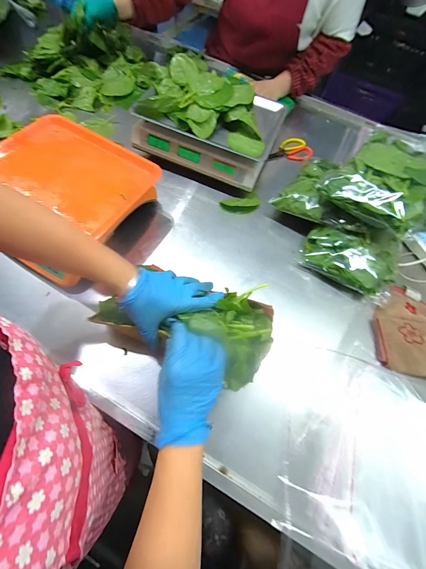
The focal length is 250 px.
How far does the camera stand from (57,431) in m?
0.20

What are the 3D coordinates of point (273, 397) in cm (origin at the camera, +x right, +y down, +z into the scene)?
(10.4, 19.9, 46.5)

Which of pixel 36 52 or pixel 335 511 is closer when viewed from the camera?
pixel 335 511

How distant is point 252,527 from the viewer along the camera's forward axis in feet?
3.03

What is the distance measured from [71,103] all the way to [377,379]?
40.81 inches

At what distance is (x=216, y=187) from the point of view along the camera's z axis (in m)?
0.63

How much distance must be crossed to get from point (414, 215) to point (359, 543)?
0.54m

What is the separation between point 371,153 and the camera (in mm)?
530

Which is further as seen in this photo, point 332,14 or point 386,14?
point 386,14

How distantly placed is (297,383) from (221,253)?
30.2cm

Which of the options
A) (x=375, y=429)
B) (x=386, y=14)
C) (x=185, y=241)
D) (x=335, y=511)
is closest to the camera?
(x=335, y=511)

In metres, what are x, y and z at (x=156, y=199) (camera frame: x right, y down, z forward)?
(-0.142, -0.208, 0.586)

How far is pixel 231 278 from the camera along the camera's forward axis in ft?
1.82

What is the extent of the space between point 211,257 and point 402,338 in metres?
0.41

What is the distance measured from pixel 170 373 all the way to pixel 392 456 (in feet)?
1.37

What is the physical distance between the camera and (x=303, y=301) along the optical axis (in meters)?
0.55

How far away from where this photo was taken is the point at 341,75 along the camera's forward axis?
1401 millimetres

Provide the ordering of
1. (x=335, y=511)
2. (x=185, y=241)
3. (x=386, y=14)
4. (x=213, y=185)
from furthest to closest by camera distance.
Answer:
(x=386, y=14) > (x=213, y=185) > (x=185, y=241) > (x=335, y=511)

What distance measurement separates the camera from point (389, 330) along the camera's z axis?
20.59 inches

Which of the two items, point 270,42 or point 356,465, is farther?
point 270,42

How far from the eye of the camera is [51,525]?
179 mm

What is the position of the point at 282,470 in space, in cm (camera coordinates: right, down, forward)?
(10.7, 29.2, 41.8)

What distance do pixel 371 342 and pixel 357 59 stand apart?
1.60m
